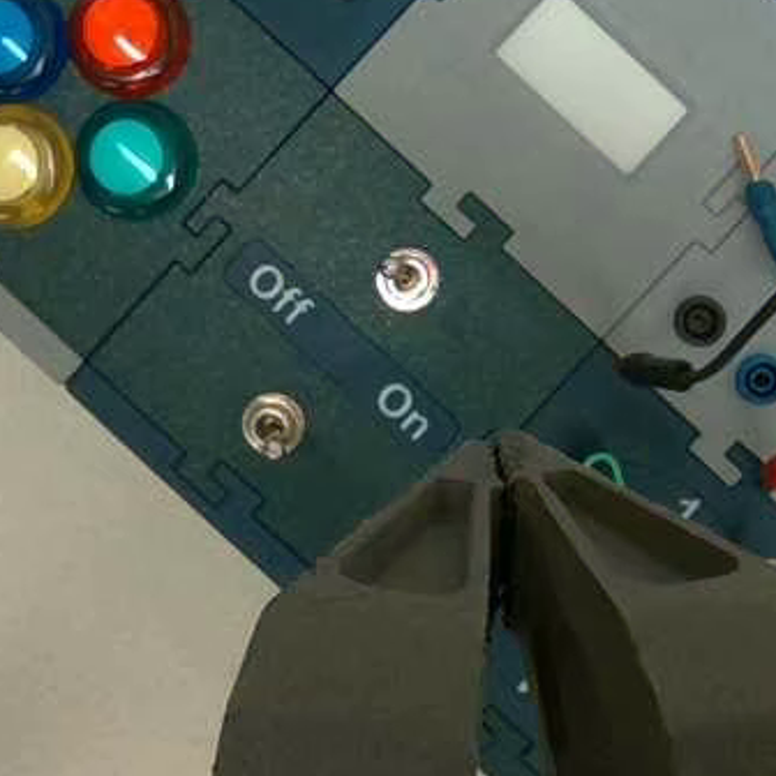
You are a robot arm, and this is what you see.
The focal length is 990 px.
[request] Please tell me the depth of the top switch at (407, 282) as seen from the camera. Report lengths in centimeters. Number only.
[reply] 26.3
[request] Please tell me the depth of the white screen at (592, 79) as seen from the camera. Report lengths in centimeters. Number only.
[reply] 26.2
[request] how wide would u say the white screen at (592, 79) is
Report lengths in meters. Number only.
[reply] 0.025
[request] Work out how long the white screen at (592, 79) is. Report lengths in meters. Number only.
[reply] 0.049
